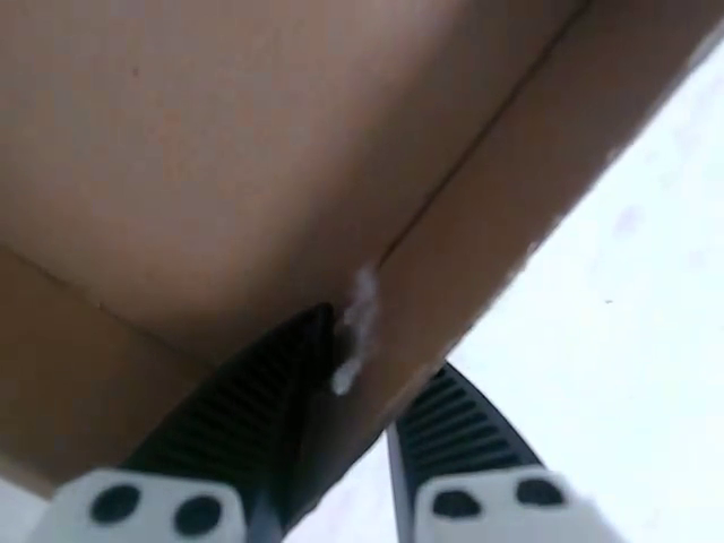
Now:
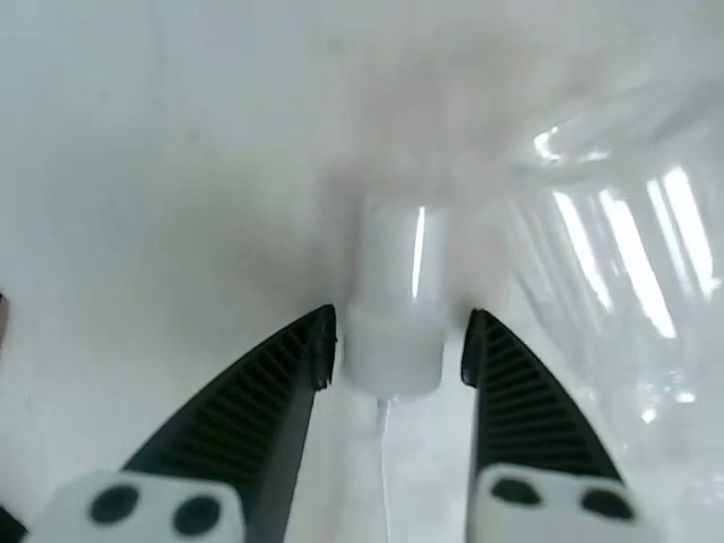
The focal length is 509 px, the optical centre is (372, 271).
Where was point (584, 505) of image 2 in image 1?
on the gripper
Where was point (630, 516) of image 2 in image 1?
on the gripper
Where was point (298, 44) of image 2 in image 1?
out of view
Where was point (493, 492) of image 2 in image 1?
on the gripper
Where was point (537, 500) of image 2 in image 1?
on the gripper
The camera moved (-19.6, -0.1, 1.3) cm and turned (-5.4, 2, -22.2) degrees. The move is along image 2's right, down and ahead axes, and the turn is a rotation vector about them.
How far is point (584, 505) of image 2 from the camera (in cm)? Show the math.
Same point in image 1: it moves with the camera, so can't triangulate
Estimated depth ≈ 7.6 cm
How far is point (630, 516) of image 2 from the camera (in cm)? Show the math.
Same point in image 1: it moves with the camera, so can't triangulate
Estimated depth ≈ 7.5 cm
